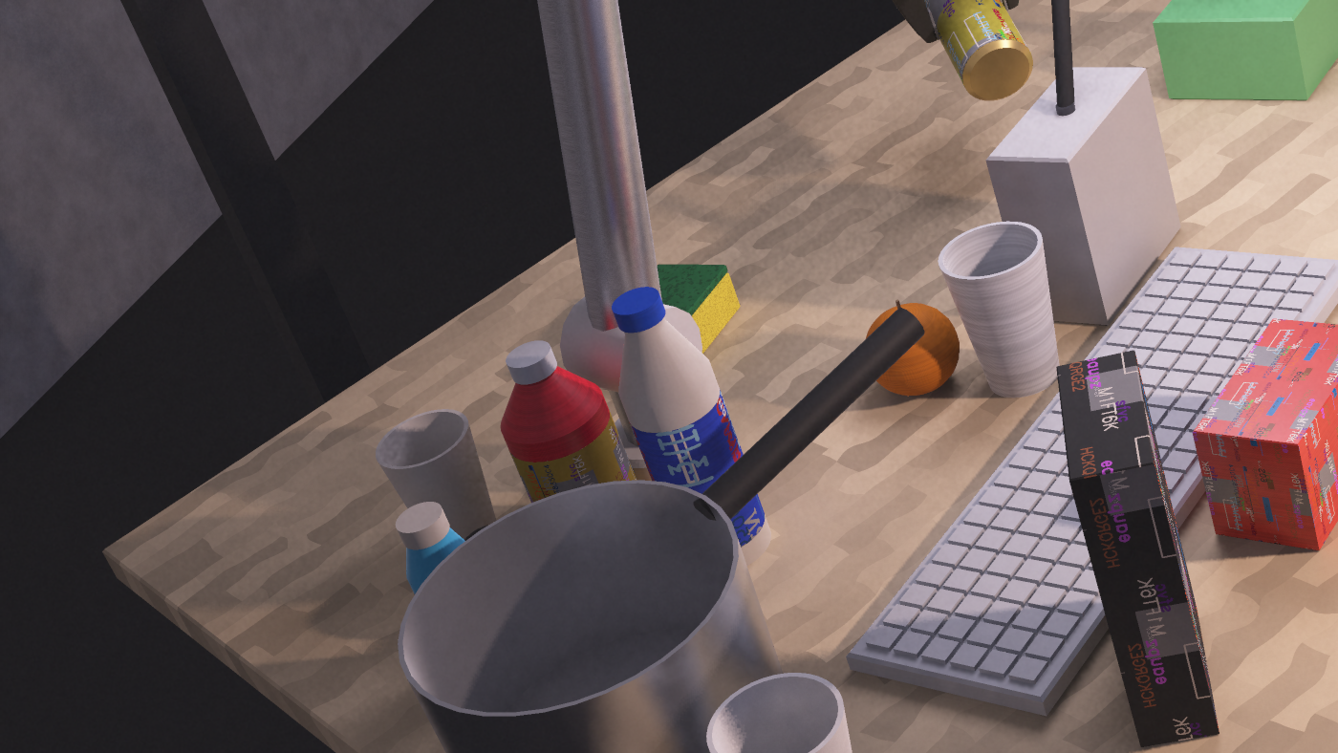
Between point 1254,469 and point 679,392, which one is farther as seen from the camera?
point 679,392

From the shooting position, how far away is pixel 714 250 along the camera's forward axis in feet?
5.78

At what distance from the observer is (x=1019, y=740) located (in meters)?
1.20

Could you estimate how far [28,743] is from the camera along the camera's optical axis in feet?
10.44

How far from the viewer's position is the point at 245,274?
428.3cm

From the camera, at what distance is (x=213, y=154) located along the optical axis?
9.348 ft

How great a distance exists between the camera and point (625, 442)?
1.50 m

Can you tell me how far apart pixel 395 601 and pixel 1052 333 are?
0.47 meters

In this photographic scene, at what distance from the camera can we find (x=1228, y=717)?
3.809 ft

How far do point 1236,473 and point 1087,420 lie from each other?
181 mm

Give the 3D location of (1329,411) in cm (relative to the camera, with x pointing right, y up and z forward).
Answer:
(36.8, -1.9, 123.6)

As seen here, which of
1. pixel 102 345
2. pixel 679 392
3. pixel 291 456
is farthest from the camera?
pixel 102 345

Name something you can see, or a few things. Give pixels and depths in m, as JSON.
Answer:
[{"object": "cup", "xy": [1004, 304], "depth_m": 1.414}, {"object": "pot", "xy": [614, 602], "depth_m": 1.359}]

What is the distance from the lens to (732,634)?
1195 mm

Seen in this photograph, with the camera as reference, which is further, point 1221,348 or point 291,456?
point 291,456

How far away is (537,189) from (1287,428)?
305.3 centimetres

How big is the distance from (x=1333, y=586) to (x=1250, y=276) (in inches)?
12.04

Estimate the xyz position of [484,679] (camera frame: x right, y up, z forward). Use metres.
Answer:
(-0.111, -0.182, 1.330)
